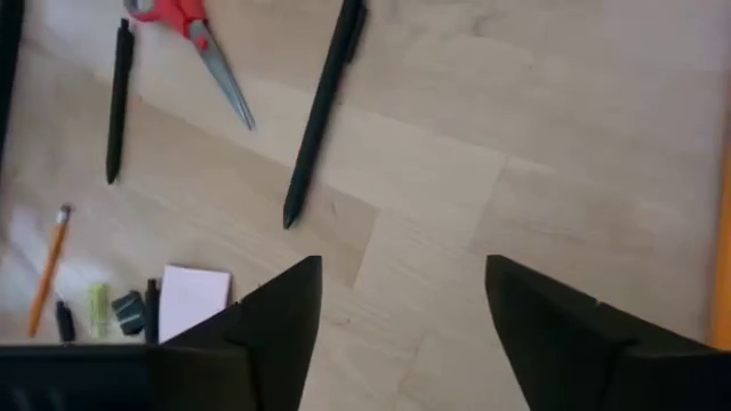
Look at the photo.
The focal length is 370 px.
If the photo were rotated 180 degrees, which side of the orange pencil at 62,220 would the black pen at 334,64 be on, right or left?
Left
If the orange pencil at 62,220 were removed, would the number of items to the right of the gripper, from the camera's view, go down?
No
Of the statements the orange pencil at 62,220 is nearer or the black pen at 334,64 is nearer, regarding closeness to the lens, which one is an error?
The orange pencil is nearer
